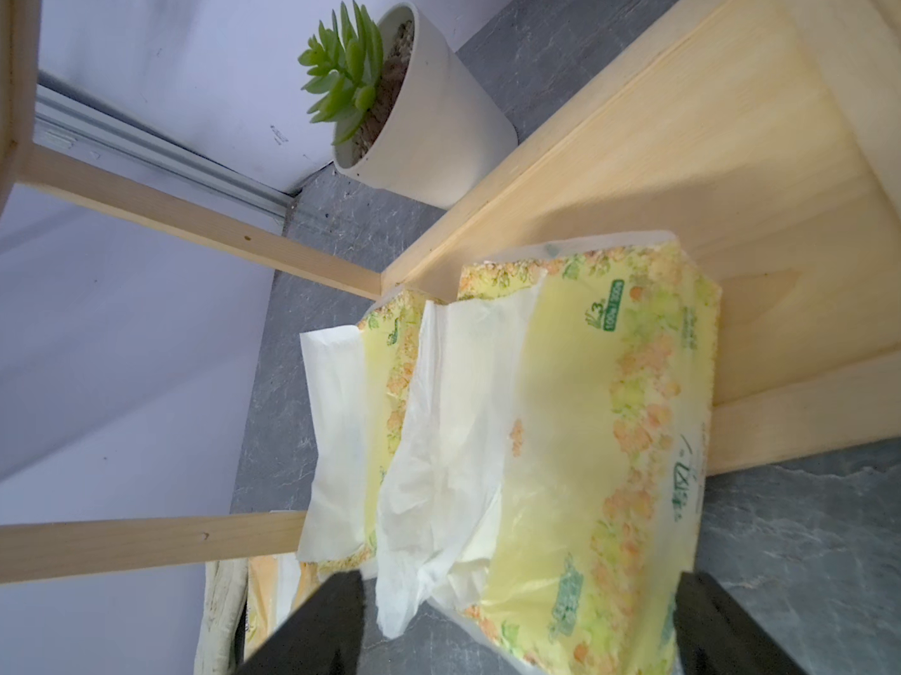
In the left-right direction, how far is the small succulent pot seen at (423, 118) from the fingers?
0.051 m left
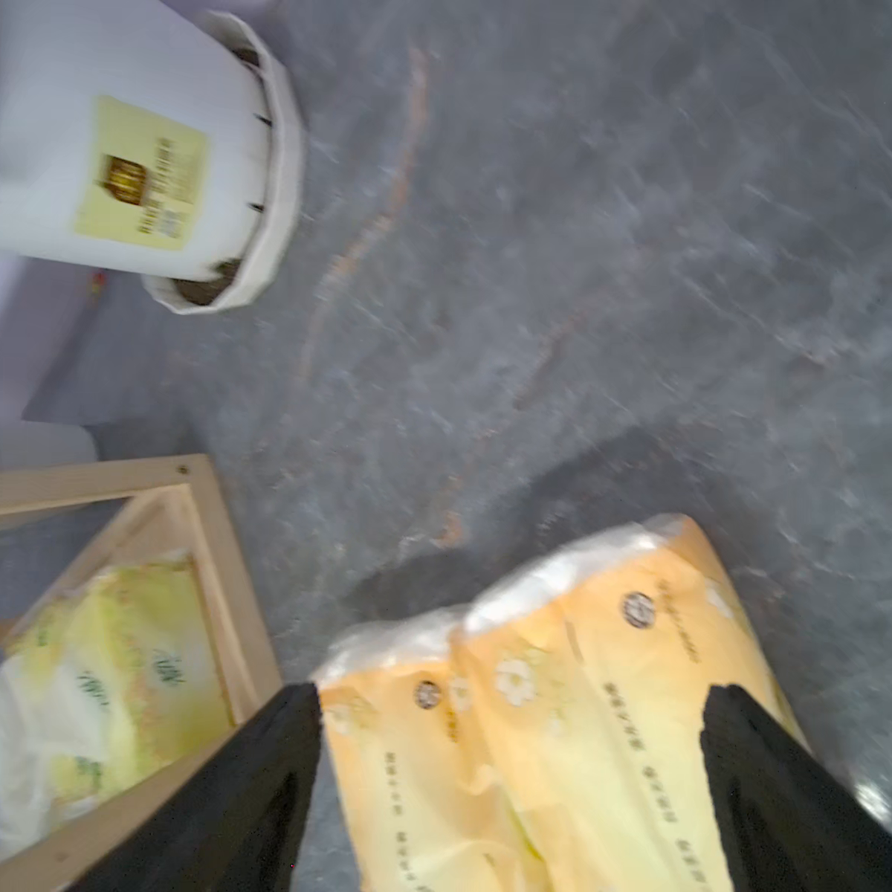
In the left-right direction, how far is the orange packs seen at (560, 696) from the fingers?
0.018 m right
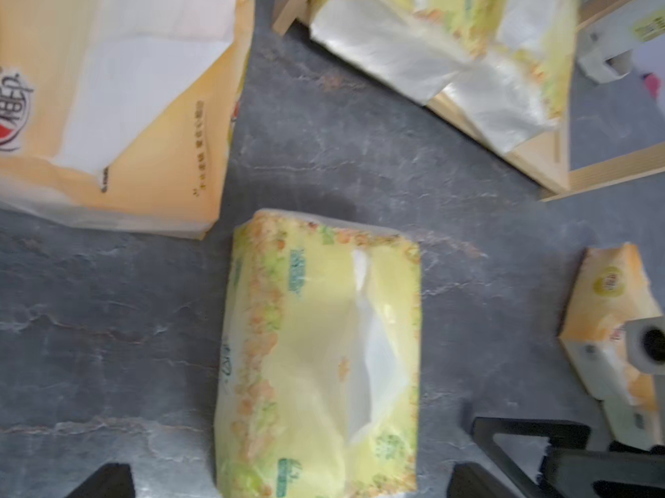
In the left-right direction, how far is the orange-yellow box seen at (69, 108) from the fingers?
0.075 m left
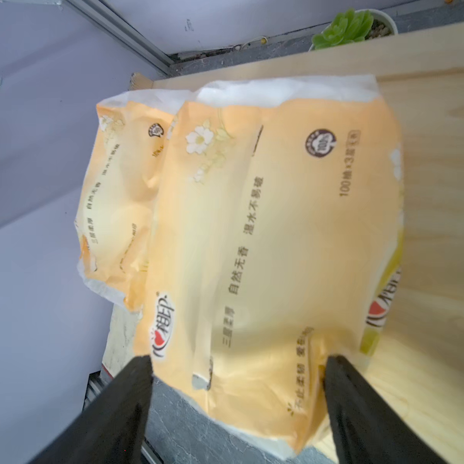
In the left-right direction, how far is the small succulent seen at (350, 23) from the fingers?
0.107 m right
